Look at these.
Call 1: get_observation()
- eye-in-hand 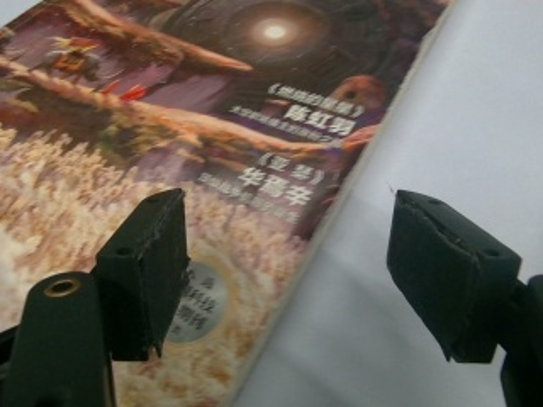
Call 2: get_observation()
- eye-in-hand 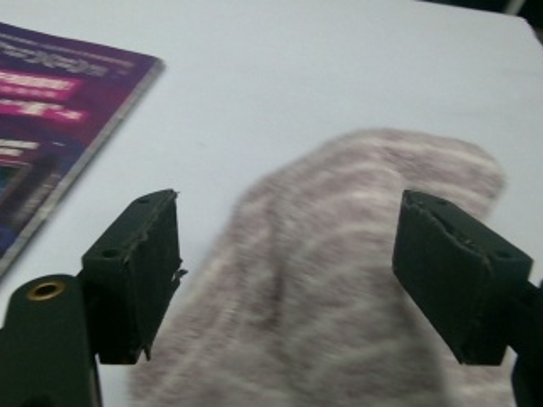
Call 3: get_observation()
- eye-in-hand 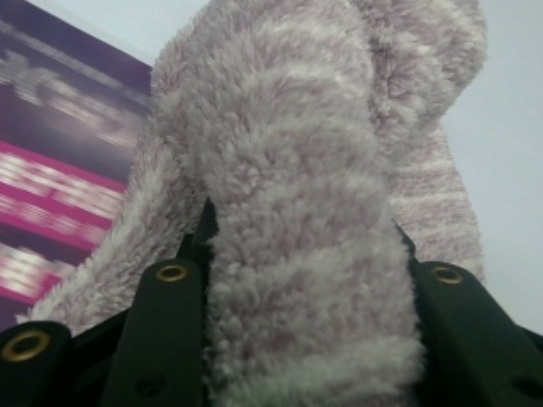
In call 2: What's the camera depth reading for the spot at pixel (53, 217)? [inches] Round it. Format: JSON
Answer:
{"estimate_in": 7}
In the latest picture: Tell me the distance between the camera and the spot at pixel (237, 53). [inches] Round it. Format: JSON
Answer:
{"estimate_in": 3}
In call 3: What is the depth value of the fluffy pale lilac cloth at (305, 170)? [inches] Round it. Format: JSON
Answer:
{"estimate_in": 3}
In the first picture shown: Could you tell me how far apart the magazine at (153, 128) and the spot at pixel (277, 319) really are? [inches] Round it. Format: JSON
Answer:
{"estimate_in": 3}
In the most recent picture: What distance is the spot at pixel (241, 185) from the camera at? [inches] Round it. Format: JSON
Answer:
{"estimate_in": 3}
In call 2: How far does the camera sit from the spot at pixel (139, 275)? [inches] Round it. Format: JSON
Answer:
{"estimate_in": 3}
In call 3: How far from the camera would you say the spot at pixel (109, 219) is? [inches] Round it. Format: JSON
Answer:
{"estimate_in": 4}
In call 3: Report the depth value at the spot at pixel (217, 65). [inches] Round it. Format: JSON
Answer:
{"estimate_in": 3}
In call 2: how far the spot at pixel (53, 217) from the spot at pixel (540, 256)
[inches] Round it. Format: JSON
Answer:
{"estimate_in": 10}
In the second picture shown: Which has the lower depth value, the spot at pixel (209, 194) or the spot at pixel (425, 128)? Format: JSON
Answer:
{"estimate": "spot at pixel (209, 194)"}
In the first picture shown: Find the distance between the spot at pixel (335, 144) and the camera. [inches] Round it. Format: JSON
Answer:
{"estimate_in": 5}
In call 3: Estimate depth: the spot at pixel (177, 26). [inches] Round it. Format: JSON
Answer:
{"estimate_in": 6}
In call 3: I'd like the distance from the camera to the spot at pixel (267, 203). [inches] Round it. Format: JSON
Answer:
{"estimate_in": 3}
